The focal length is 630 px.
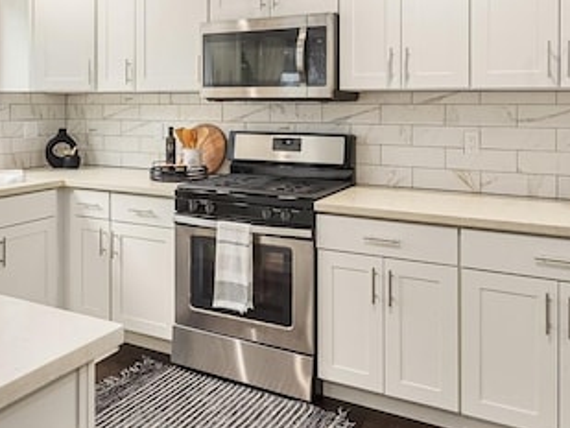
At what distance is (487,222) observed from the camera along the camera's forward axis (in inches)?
101

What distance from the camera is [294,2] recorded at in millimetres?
3224

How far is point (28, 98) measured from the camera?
13.5ft

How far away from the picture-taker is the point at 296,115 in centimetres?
360

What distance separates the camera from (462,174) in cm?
324

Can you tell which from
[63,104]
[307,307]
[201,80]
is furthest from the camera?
[63,104]

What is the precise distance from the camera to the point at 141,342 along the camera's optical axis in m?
3.60

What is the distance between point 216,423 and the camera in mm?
2772

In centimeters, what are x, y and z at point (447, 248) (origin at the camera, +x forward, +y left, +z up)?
(266, -65, -13)

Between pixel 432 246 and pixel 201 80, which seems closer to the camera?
pixel 432 246

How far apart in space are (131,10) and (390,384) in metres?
2.55

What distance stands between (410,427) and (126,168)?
245 cm

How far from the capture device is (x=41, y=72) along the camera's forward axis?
3.75 metres

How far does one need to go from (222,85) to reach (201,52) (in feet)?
0.79

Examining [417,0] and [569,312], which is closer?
[569,312]

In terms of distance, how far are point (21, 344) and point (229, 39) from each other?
256cm

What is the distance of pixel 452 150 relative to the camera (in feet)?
10.7

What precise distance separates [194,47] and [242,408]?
6.41 feet

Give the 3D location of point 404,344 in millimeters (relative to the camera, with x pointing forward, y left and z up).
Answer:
(2790, -502, -547)

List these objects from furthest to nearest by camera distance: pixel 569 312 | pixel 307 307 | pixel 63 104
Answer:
pixel 63 104
pixel 307 307
pixel 569 312

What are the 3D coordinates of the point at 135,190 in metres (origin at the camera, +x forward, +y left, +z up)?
(3.36, 0.81, 0.13)

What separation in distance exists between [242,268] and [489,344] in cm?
112

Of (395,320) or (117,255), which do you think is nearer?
(395,320)
